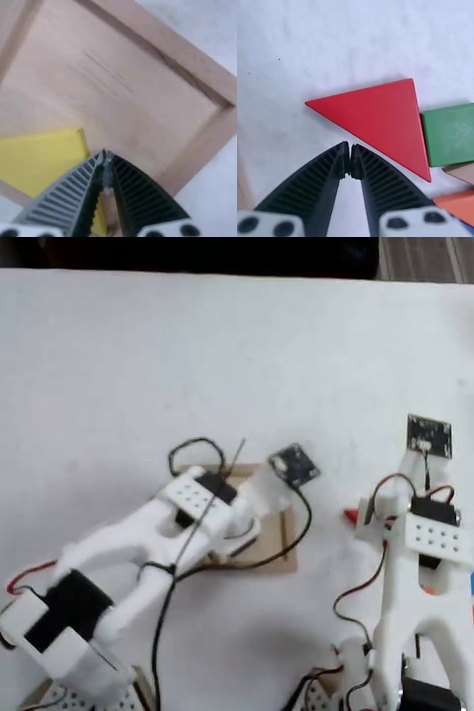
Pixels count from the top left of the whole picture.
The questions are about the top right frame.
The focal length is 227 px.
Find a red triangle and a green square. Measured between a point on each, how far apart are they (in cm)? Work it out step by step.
Red triangle: at (379, 122), depth: about 15.2 cm
Green square: at (453, 134), depth: about 15.0 cm
Difference across the image: about 4.9 cm
Depth difference = 15.2 - 15.0 = 0.2 cm
Total distance = sqrt(difference across the image^2 + depth difference^2) = sqrt(4.9^2 + 0.2^2) = 4.9 cm
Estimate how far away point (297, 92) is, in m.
0.159
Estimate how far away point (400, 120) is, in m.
0.151
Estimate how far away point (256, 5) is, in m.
0.151
